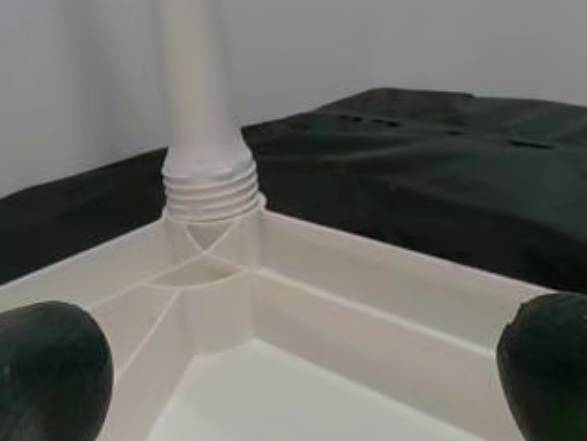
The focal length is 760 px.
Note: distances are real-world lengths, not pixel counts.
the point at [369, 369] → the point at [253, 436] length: 0.06 metres
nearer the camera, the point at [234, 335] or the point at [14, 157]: the point at [234, 335]
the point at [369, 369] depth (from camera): 0.30 metres
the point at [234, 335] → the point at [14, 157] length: 0.25 metres
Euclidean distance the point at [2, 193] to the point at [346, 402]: 0.30 metres
